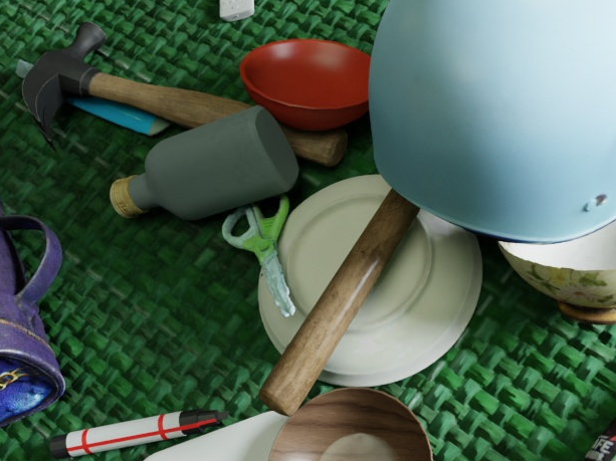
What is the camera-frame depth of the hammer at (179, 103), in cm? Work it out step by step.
Opposite edges: (25, 102), (345, 131)
Actual size across the view ~ 28.4 cm
Size in the image = sqrt((345 - 25)**2 + (131 - 102)**2) = 321 px
Focal length ~ 920 px
Depth = focal length * actual size / size in the image = 920 * 28.4 / 321 = 81.4 cm
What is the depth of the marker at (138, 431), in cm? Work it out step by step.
Opposite edges: (50, 448), (226, 415)
Actual size across the view ~ 13.9 cm
Size in the image = sqrt((226 - 50)**2 + (448 - 415)**2) = 179 px
Depth = focal length * actual size / size in the image = 920 * 13.9 / 179 = 71.4 cm
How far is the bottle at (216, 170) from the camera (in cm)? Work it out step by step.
Opposite edges: (112, 206), (288, 143)
Actual size across the view ~ 15.5 cm
Size in the image = sqrt((288 - 112)**2 + (206 - 143)**2) = 187 px
Depth = focal length * actual size / size in the image = 920 * 15.5 / 187 = 76.3 cm
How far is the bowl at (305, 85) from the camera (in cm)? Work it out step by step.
Opposite edges: (240, 76), (368, 76)
Actual size across the view ~ 10.8 cm
Size in the image = 368 - 240 = 128 px
Depth = focal length * actual size / size in the image = 920 * 10.8 / 128 = 77.6 cm
